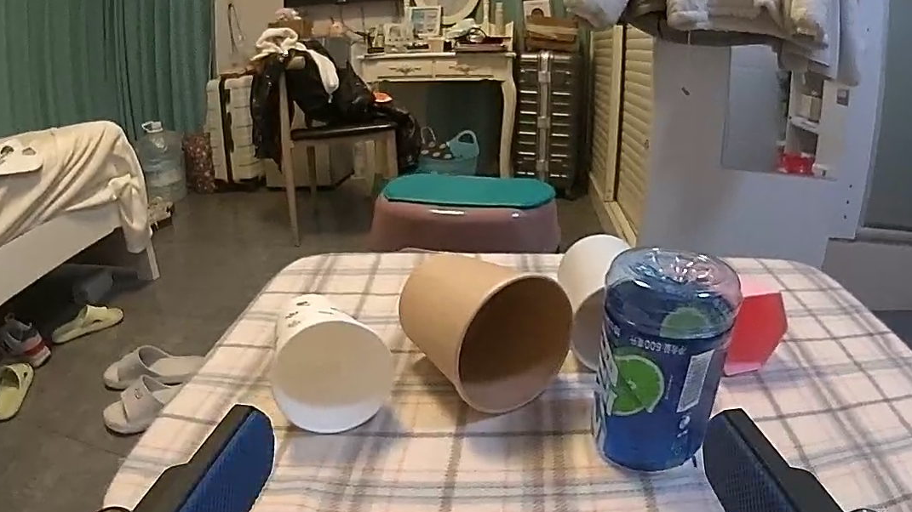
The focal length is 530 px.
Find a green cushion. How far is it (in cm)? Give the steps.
Location: (467, 190)
Endpoints: (384, 188), (554, 195)
Size in pixels = √((554 - 384)² + (195 - 188)²) = 170 px
Real size ≈ 31.1 cm
Depth = focal length · real size / size in pixels = 530 · 31.1 / 170 = 97.0 cm
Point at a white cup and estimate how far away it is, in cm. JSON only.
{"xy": [333, 361], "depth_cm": 28.7}
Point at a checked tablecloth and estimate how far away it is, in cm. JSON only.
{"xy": [473, 497], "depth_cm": 25.0}
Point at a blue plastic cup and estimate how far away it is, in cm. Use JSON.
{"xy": [665, 361], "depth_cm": 23.6}
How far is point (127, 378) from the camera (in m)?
1.058
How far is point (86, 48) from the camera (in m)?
2.522
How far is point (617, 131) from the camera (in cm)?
200.4
